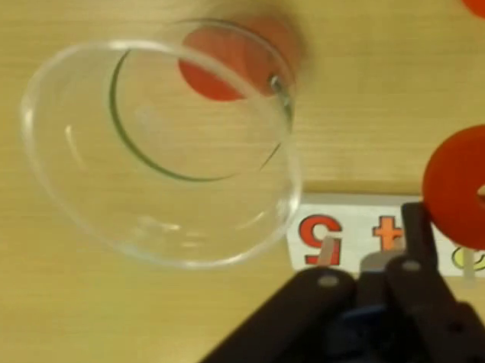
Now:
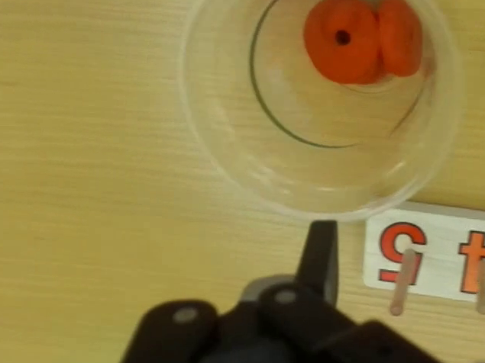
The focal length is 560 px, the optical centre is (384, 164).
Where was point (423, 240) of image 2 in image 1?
[338, 228]
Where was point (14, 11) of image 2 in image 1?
out of view
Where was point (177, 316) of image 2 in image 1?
on the gripper
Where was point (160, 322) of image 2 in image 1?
on the gripper
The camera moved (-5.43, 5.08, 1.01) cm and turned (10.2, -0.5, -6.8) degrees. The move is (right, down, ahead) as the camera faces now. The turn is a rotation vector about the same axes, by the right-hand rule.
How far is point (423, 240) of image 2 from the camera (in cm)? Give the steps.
Same point in image 1: (338, 228)
Lens distortion: small
With the camera's turn undone = (338, 228) rotated by (-10.2, 0.5, 6.8) degrees = (328, 326)
Parallax in x = 328 - 423 = -95 px
Pixels from centre = 328 - 384 = -56 px
Depth = (focal length × move right - pixels from centre × move ahead) / parallax = (560 × (-5.43) - (-56) × 1.01) / (-95) = (-3040.8 - (-56.56)) / (-95) = -2984.24 / (-95) = 31.4 cm
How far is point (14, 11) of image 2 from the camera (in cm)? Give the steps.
Same point in image 1: out of view, so can't triangulate
Depth ≈ 29.9 cm
